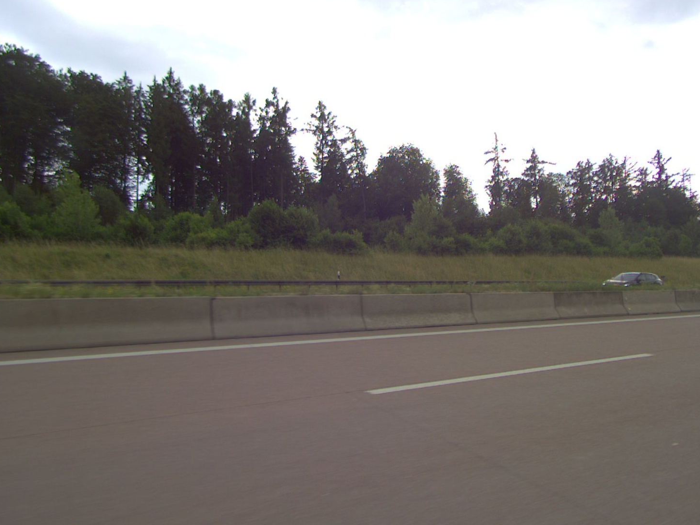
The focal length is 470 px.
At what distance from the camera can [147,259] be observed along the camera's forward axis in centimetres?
3165

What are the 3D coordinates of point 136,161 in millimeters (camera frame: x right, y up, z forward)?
(-35173, 15962, 78216)

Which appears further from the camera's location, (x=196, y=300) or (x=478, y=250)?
(x=478, y=250)

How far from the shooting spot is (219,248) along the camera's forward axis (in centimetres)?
3609

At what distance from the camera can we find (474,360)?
7271 millimetres

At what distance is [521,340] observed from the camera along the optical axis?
9.27 meters

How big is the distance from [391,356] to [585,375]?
9.08 ft

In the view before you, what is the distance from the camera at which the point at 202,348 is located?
7.84 meters

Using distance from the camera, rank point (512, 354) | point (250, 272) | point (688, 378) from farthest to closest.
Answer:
point (250, 272) → point (512, 354) → point (688, 378)

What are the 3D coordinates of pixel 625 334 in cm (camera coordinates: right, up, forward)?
(620, -154, 1062)

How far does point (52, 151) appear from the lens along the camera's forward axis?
7396cm

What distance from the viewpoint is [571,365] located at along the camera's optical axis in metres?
7.10

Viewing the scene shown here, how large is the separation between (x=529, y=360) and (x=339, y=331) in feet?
13.1

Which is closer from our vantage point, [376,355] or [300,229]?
[376,355]

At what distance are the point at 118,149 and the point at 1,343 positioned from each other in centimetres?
7793

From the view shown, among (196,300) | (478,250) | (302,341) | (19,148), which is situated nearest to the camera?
(302,341)

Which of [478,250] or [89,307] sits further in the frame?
[478,250]

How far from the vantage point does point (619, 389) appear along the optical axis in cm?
587

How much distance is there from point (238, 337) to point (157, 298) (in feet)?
5.46

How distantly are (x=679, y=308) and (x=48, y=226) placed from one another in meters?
39.6

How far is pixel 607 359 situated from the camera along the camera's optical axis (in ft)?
25.0

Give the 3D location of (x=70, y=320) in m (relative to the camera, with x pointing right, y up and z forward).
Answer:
(-4.80, -0.96, 8.16)

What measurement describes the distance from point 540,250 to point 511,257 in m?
9.19
